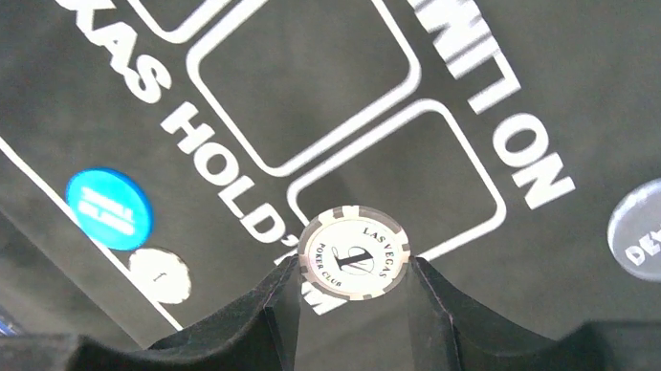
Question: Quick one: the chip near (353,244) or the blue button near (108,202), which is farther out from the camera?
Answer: The blue button

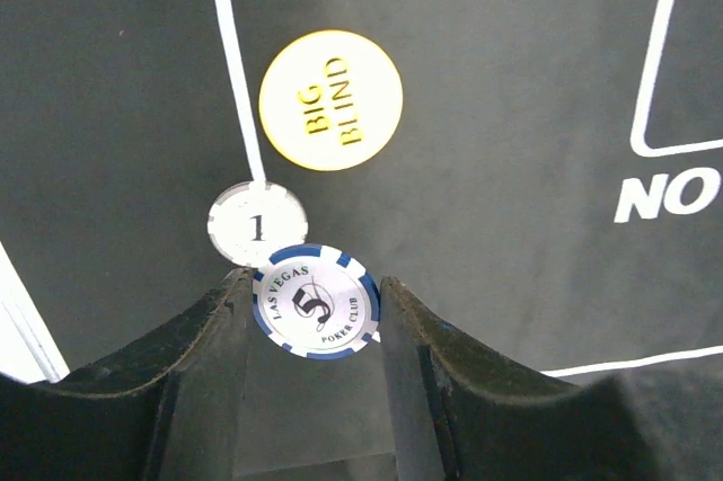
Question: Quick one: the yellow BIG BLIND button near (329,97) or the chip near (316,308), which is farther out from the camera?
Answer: The yellow BIG BLIND button

